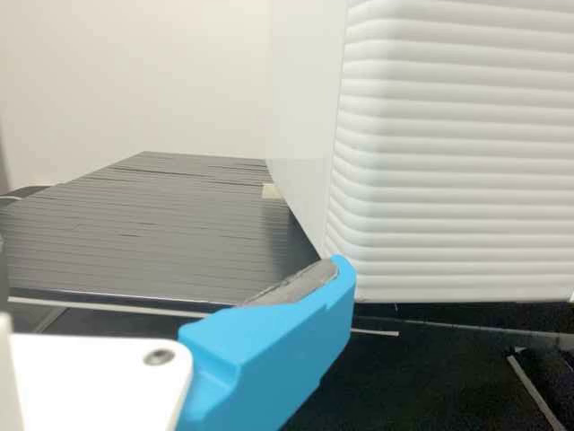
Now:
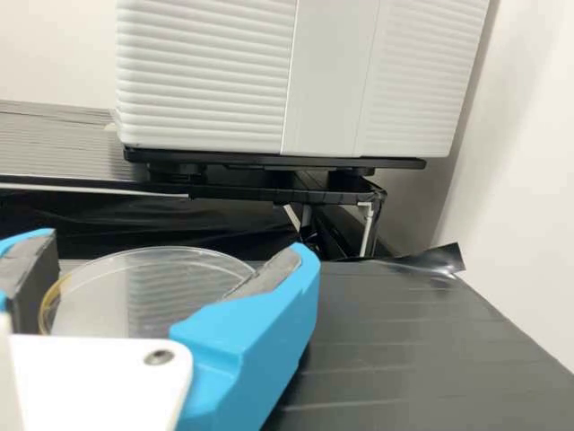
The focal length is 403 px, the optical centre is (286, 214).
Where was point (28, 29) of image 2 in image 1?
[182, 88]
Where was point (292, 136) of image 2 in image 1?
out of view
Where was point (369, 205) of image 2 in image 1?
out of view
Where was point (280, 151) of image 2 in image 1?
[569, 298]
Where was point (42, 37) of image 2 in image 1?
[195, 95]
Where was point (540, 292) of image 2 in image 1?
out of view
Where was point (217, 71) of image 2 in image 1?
[492, 194]
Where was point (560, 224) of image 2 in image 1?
out of view
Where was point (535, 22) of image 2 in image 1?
out of view
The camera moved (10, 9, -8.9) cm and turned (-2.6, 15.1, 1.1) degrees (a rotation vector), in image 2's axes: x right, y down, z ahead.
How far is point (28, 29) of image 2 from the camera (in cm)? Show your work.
Same point in image 1: (182, 88)
Lens distortion: small
Without the rotation = (182, 88) rotated by (2.6, -15.1, -1.1) degrees = (51, 55)
Disparity in y = 55 - 29 = 26 px
Pixels from centre = 55 - 214 = -159 px
Depth = (focal length * move down - pixels from centre * move ahead) / disparity = (403 * 9 - (-159) * (-8.9)) / 26 = (3627 - 1415.1) / 26 = 2211.9 / 26 = 85.1 cm
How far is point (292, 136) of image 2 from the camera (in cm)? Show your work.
Same point in image 1: out of view, so can't triangulate
Depth by eye ≈ 35.4 cm
